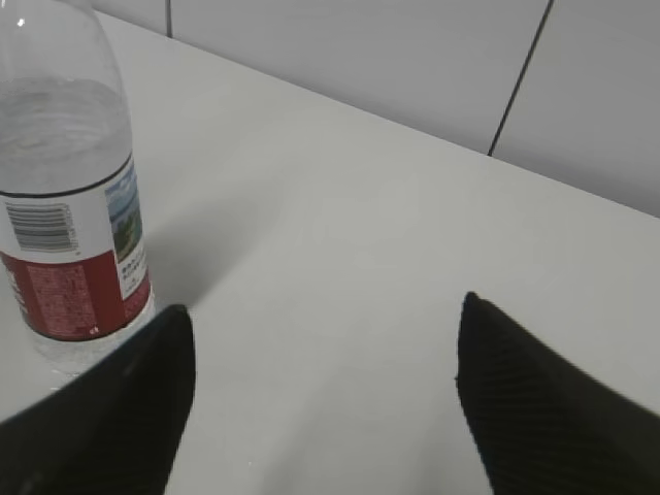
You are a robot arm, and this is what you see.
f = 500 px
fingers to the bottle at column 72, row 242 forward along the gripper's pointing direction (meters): 0.09
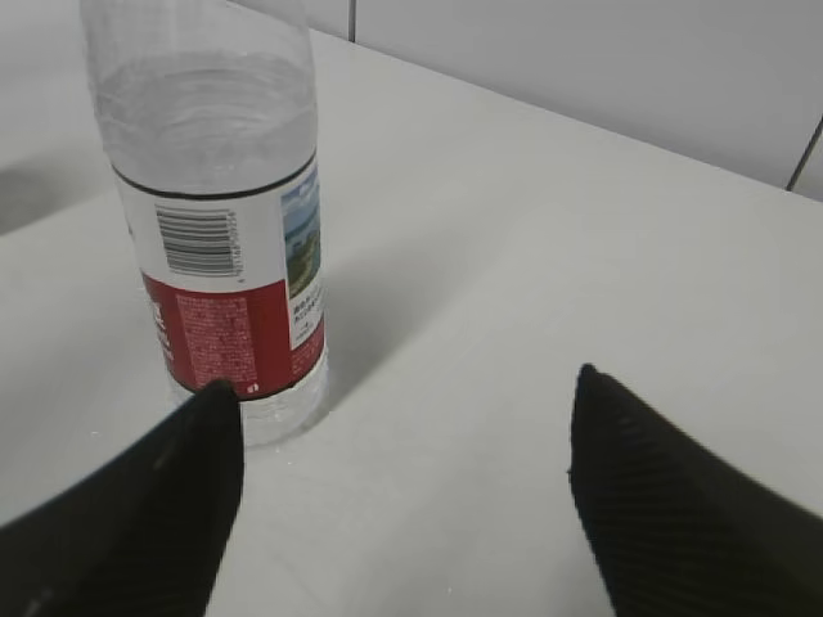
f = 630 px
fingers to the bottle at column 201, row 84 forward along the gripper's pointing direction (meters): 0.08
